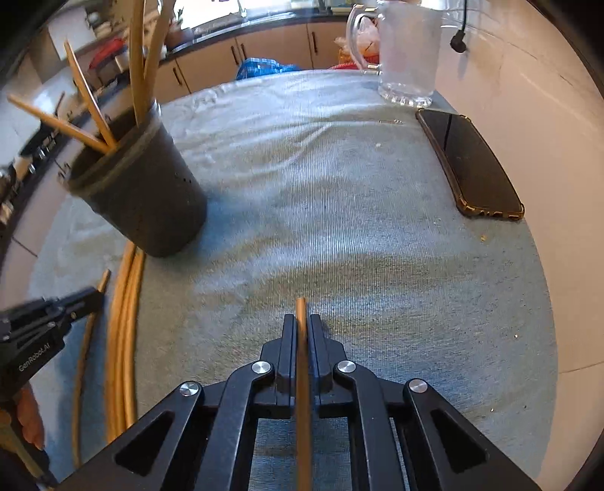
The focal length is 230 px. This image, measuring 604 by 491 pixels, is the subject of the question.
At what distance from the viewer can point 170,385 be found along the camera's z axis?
0.399 ft

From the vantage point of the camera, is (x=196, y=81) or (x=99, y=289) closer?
(x=99, y=289)

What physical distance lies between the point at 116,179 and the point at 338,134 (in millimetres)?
197

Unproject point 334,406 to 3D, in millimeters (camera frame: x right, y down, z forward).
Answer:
(12, 48, 64)

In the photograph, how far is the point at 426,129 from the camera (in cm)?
19.4

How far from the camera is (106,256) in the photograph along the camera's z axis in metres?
0.180

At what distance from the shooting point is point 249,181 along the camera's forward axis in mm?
190

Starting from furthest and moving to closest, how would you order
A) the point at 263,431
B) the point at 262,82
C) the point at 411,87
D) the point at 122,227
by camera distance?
the point at 262,82 → the point at 411,87 → the point at 122,227 → the point at 263,431

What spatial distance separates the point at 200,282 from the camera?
153 millimetres

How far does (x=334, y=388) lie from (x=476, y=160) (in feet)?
0.777

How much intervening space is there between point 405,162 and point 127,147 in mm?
210

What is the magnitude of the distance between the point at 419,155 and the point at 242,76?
2.426ft

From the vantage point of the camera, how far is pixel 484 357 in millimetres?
102

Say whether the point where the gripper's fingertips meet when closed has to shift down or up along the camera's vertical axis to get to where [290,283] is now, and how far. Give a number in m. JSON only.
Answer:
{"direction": "up", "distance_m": 0.023}

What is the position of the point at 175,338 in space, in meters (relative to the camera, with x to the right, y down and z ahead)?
(-0.084, 0.053, 0.136)

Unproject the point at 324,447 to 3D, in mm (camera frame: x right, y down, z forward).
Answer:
(15, 103, 98)

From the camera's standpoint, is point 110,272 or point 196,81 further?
point 196,81

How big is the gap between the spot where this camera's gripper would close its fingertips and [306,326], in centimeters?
1.0

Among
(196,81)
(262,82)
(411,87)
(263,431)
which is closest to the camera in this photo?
(263,431)

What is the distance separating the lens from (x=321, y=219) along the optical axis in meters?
0.162

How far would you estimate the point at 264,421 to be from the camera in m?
0.109

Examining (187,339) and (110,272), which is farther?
(110,272)

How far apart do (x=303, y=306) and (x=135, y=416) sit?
0.498 ft

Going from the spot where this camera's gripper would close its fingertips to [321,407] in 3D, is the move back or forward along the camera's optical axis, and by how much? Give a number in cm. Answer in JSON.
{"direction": "back", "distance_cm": 6.5}

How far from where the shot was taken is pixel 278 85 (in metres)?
0.290

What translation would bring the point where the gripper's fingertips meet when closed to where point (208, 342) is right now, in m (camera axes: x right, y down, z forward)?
(-0.058, 0.015, 0.004)

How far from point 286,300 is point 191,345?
0.231ft
